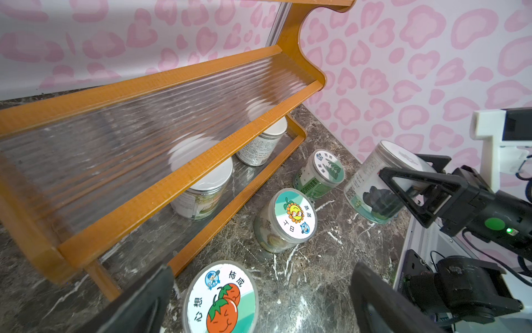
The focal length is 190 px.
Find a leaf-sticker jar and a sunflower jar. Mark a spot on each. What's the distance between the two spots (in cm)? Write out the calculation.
Leaf-sticker jar: pixel (322, 174), depth ≈ 37.6 cm
Sunflower jar: pixel (285, 221), depth ≈ 28.8 cm
Gap across the image ≈ 10.8 cm
Depth gap = 37.6 - 28.8 = 8.8 cm
Distance = √(gap across the image² + depth gap²) = √(10.8² + 8.8²) = 13.9 cm
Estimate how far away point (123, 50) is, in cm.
40.5
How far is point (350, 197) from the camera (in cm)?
30.8
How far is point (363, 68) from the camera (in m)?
0.59
